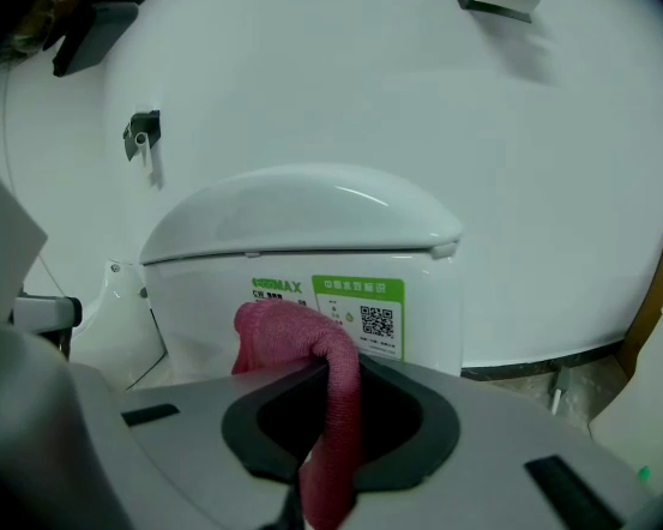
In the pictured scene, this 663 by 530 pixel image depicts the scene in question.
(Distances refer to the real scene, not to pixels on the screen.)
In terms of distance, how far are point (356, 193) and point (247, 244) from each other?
0.081m

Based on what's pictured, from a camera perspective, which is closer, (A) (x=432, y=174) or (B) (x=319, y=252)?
(B) (x=319, y=252)

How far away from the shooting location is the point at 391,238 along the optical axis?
0.088 m

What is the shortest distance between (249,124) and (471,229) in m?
0.555

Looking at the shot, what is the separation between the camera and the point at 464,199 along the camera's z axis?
11.29 inches

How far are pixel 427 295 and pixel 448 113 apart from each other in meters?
0.361

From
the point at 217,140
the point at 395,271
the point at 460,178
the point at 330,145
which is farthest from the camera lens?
the point at 217,140

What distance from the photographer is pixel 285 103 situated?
31.4 centimetres

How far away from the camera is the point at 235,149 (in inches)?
15.68

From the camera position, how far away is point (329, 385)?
0.086 meters

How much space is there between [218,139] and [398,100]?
46.0 cm

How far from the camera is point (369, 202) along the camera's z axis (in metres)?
0.093

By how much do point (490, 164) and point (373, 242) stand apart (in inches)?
14.00

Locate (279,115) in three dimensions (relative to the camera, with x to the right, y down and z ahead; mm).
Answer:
(-119, -329, 331)

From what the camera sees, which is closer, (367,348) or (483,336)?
(367,348)

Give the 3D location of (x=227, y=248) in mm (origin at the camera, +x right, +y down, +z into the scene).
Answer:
(-80, -12, 130)

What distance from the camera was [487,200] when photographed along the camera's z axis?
27.0cm

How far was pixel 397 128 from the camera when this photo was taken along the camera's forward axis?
276mm

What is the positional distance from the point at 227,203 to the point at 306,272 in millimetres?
82

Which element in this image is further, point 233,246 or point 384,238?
point 233,246

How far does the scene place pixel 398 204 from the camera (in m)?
0.090

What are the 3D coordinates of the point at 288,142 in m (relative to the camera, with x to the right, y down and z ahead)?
(-0.098, -0.269, 0.352)

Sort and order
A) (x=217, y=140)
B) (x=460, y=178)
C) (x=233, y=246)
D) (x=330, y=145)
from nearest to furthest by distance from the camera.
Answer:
(x=233, y=246) → (x=460, y=178) → (x=330, y=145) → (x=217, y=140)
